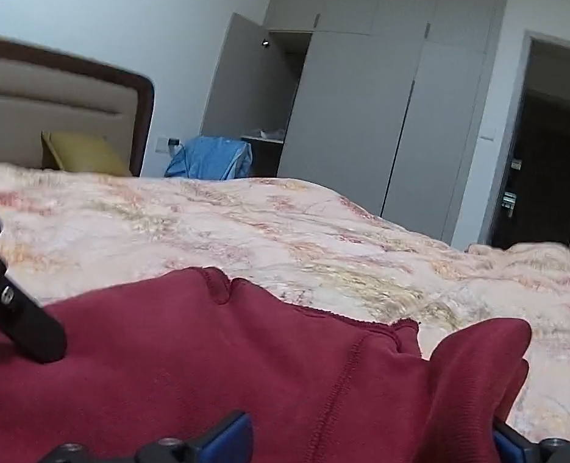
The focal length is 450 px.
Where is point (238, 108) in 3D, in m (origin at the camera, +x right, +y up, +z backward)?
(-0.380, 0.954, -3.408)

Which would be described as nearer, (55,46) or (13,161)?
(13,161)

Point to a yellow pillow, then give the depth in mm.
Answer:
(82, 151), 1857 mm

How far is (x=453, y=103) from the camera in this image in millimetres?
2731

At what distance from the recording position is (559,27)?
2383mm

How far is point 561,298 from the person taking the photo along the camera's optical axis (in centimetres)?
63.3

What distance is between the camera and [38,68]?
1.722m

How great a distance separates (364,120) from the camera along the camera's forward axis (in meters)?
2.980

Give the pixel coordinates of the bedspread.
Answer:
(356, 255)

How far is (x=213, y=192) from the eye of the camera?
1539mm

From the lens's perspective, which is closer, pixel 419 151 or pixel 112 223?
pixel 112 223

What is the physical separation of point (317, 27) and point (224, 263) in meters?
3.066

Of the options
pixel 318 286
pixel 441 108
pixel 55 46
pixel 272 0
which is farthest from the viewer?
pixel 272 0

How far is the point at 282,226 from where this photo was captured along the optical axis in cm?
104.8

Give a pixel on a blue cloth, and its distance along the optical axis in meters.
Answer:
(210, 158), 2.900 meters

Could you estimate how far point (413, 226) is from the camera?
2852mm

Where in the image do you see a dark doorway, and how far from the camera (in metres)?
(552, 164), 3.836 metres

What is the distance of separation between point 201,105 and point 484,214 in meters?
2.042

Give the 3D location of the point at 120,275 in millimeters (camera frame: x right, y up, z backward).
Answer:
(-168, -39, -437)

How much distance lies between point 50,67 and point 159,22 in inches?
36.83

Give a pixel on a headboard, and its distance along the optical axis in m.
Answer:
(21, 91), 1.669 m

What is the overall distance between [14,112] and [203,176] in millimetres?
1406
